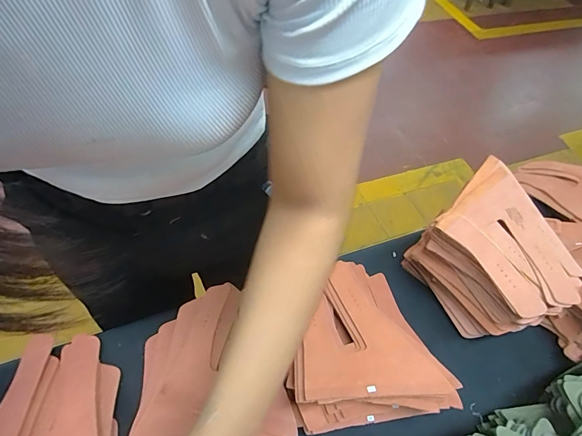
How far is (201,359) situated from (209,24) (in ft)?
1.188

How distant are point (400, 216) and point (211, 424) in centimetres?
145.4

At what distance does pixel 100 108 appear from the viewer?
0.712 ft

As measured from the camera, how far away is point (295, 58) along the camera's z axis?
205 millimetres

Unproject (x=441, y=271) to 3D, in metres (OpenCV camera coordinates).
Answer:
(0.196, 0.070, 0.472)

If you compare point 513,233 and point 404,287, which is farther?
point 404,287

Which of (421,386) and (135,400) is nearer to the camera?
(421,386)

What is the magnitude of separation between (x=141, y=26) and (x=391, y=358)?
36.5 centimetres

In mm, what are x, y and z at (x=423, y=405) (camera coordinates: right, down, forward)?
(142, 200, 382)

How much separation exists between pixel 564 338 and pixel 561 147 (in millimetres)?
1901

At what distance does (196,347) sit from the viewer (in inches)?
17.67

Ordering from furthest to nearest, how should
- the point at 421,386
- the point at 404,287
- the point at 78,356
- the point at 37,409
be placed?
the point at 404,287
the point at 78,356
the point at 37,409
the point at 421,386

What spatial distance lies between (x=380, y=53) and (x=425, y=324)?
0.434 meters

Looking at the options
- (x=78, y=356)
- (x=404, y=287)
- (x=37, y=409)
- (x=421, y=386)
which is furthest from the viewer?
(x=404, y=287)

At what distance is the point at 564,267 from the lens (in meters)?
0.400

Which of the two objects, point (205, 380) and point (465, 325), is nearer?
point (205, 380)

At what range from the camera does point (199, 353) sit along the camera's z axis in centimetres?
44.4

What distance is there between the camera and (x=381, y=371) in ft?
1.255

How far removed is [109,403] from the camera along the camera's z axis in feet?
1.391

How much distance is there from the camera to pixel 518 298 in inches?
15.32

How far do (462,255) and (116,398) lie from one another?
42.9 cm

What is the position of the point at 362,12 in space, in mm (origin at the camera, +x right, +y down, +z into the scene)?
(35, -98, 184)

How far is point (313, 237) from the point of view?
294 mm
